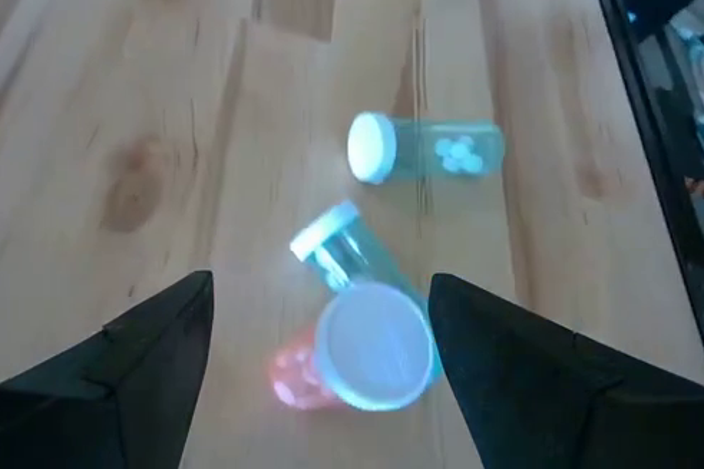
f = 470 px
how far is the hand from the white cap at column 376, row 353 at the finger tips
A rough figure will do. About 2 centimeters.
